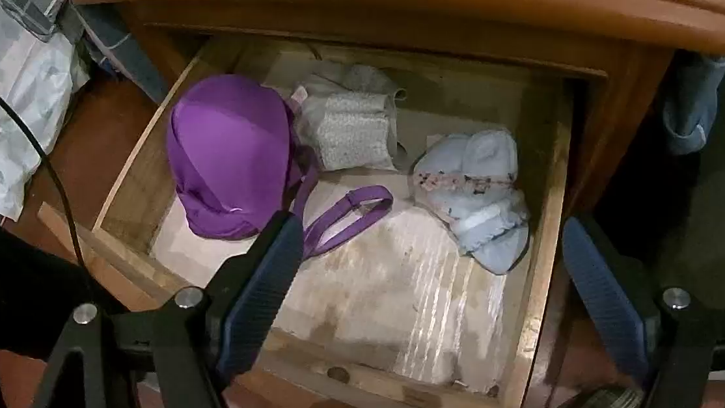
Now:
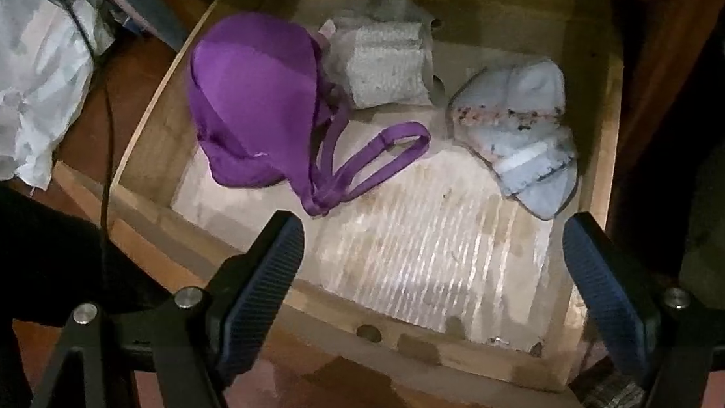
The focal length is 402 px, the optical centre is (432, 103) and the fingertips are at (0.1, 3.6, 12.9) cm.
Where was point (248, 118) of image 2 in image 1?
[224, 174]
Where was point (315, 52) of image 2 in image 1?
[288, 116]
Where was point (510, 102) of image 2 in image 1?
[466, 168]
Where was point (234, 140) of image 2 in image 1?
[211, 194]
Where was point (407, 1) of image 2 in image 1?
[374, 70]
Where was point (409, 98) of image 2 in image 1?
[374, 163]
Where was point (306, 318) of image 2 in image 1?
[281, 359]
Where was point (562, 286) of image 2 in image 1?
[514, 334]
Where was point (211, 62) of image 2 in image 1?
[190, 119]
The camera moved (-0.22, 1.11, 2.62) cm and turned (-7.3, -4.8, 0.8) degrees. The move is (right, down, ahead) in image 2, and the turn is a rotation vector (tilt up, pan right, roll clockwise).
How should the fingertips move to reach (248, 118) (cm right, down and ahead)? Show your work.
In image 1: (224, 174)
Lens distortion: too large to triangulate
Depth by eye ≈ 28.3 cm
Right of the camera ≈ -14.1 cm
Down from the camera ≈ 1.1 cm
Offset = (right, down, depth) − fingertips = (-14.1, 1.1, 28.3) − (0.1, 3.6, 12.9) = (-14.2, -2.5, 15.4) cm
Between the fingers? no
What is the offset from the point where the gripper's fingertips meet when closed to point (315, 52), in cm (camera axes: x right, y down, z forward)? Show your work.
In image 1: (288, 116)
Lens distortion: too large to triangulate
Depth by eye ≈ 30.3 cm
Right of the camera ≈ -9.2 cm
Down from the camera ≈ -4.0 cm
Offset = (right, down, depth) − fingertips = (-9.2, -4.0, 30.3) − (0.1, 3.6, 12.9) = (-9.3, -7.6, 17.4) cm
Between the fingers? no
